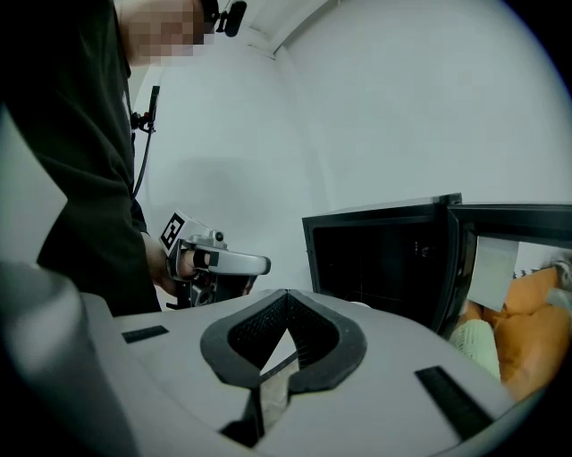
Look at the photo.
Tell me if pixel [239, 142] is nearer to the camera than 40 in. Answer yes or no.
Yes

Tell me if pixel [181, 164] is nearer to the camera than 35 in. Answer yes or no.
Yes

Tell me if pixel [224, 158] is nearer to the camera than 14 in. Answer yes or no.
No

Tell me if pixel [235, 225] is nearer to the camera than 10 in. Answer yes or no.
No

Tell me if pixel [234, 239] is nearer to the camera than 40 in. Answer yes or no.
Yes

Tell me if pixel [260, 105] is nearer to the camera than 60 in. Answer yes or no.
Yes

